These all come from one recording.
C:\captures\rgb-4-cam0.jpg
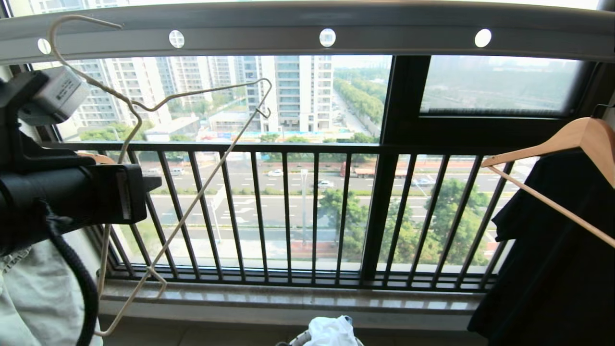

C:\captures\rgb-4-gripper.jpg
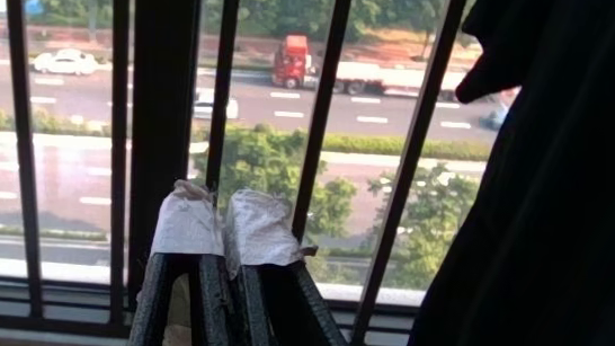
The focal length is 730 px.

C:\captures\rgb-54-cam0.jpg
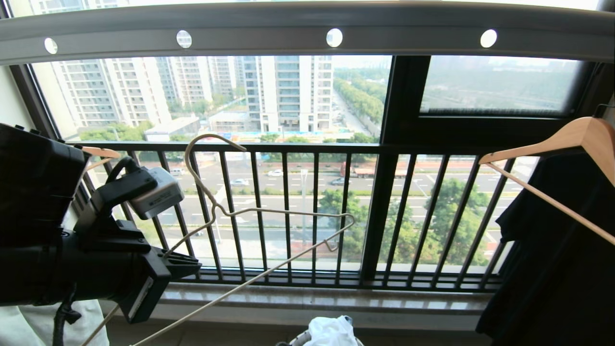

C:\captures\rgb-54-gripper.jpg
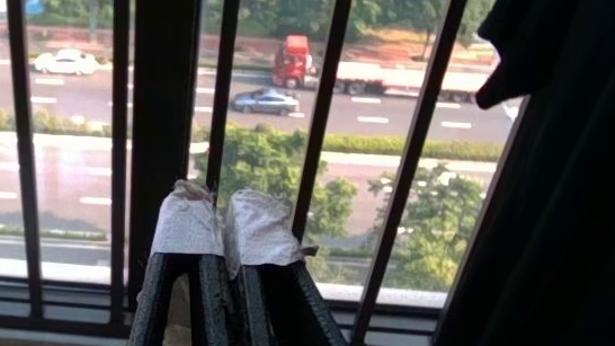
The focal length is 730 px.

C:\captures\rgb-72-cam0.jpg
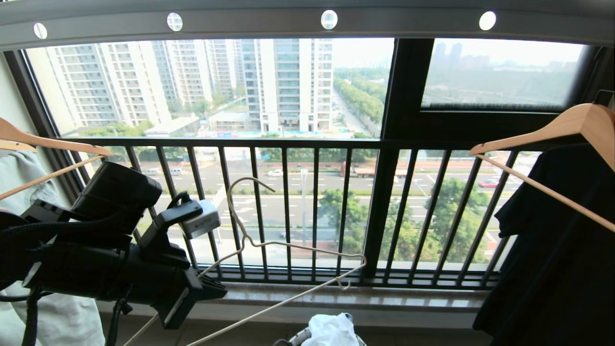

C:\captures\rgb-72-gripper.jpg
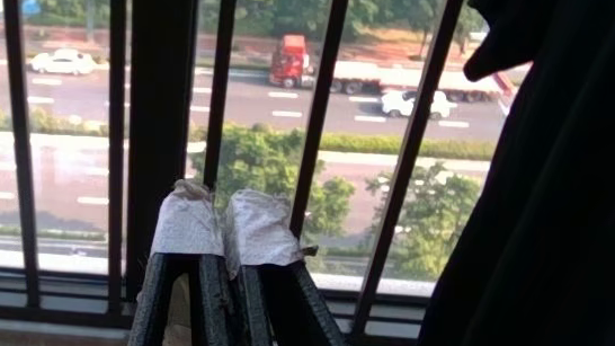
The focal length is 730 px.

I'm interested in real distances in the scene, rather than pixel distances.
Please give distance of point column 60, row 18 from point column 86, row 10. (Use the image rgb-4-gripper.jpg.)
34mm

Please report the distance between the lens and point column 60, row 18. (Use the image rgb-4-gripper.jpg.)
876mm

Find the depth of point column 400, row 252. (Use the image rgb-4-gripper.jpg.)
1137mm

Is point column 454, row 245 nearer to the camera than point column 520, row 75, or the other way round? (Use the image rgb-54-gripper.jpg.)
Point column 520, row 75

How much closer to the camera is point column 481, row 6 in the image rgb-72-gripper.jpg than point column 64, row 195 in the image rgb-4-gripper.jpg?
425mm

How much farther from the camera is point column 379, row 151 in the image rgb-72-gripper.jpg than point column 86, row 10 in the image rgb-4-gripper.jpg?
149mm

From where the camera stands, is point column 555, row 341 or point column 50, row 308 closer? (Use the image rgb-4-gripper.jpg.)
Point column 555, row 341

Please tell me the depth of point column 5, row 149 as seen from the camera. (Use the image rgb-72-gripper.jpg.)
971mm

